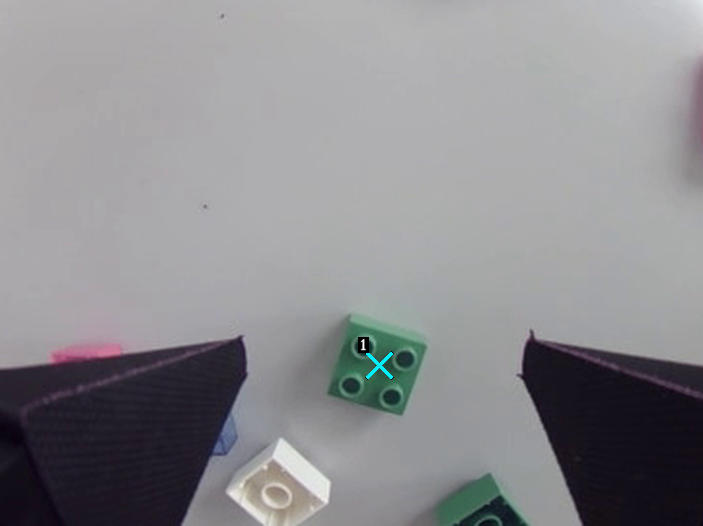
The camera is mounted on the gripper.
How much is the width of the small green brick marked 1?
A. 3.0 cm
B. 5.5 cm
A

